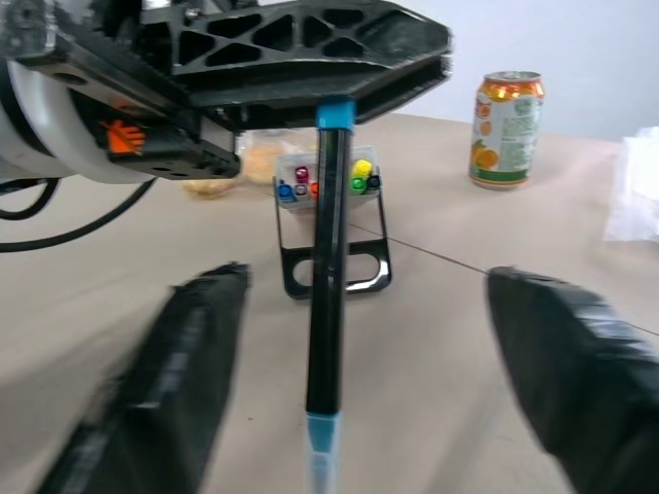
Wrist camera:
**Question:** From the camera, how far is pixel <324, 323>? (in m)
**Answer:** 0.10 meters

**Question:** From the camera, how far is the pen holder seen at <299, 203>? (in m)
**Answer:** 0.28 meters

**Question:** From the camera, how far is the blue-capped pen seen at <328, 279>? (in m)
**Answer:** 0.10 meters

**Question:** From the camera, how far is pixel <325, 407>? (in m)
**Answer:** 0.10 meters

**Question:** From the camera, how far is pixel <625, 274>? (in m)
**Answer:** 0.28 meters

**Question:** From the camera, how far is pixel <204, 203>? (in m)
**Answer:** 0.46 meters

